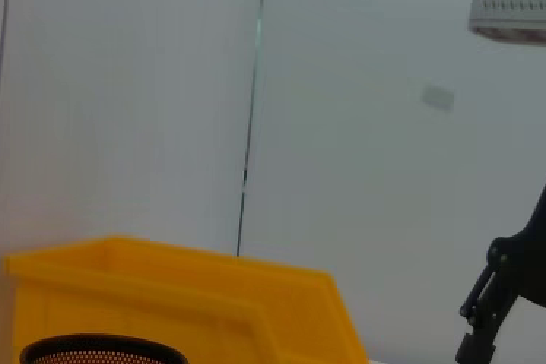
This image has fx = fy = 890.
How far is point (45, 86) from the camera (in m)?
0.68
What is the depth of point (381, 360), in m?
0.89
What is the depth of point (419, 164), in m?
0.90
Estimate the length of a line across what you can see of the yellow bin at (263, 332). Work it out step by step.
Actual size: about 23.3 cm
Edge pixels: (15, 333), (355, 333)
Size in the image = 355 - 15 = 340 px
